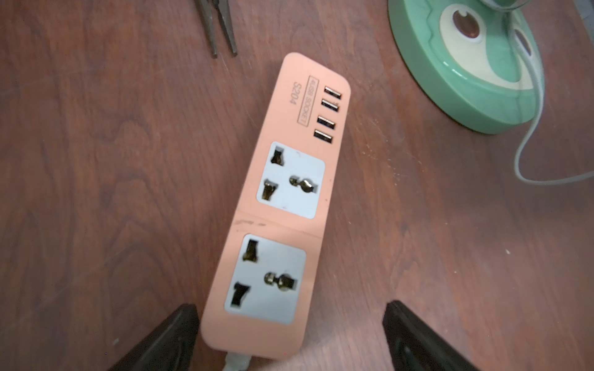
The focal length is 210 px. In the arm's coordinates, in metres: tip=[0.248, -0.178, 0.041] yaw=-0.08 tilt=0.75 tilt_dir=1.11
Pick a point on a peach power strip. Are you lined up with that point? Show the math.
Peach power strip: pixel (256, 309)
Spot straight below the gripper: (291, 303)
Gap right in the picture ≈ -0.016 m
Gap up in the picture ≈ 0.000 m
Picture right, in the arm's axes = (cos(yaw), sin(yaw)) = (cos(-0.08), sin(-0.08)) = (0.997, -0.080)
Picture up, in the arm's axes = (-sin(yaw), cos(yaw)) = (0.080, 0.997)
Move = gap right · picture right + gap up · picture up = -0.016 · (0.997, -0.080) + 0.000 · (0.080, 0.997) = (-0.016, 0.001) m
New position = tip + move = (0.248, -0.178) + (-0.016, 0.001) = (0.232, -0.177) m
Distance to move = √((-0.016)² + 0.001²) = 0.016 m
Lined up (within 0.02 m)? 0.016 < 0.02, so yes
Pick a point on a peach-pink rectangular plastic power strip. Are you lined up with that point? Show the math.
Peach-pink rectangular plastic power strip: pixel (306, 115)
Spot straight below the gripper: (291, 303)
Gap right in the picture ≈ 0.010 m
Gap up in the picture ≈ 0.094 m
Picture right, in the arm's axes = (cos(yaw), sin(yaw)) = (cos(-0.08), sin(-0.08)) = (0.997, -0.080)
Picture up, in the arm's axes = (-sin(yaw), cos(yaw)) = (0.080, 0.997)
Move = gap right · picture right + gap up · picture up = 0.010 · (0.997, -0.080) + 0.094 · (0.080, 0.997) = (0.017, 0.093) m
New position = tip + move = (0.248, -0.178) + (0.017, 0.093) = (0.265, -0.085) m
Distance to move = √(0.017² + 0.093²) = 0.095 m
Lined up (within 0.02 m)? 0.095 ≥ 0.02, so no
